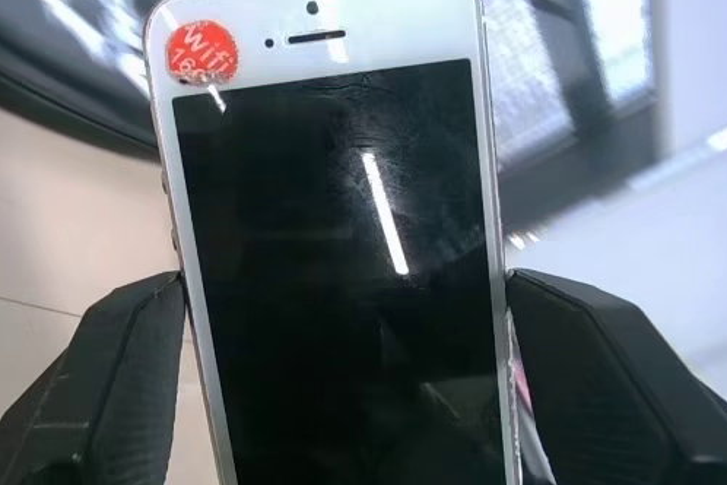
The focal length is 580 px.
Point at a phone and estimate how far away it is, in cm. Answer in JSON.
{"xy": [323, 102], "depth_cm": 10.0}
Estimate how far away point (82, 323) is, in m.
0.08
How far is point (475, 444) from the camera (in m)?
0.10
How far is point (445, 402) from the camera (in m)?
0.10
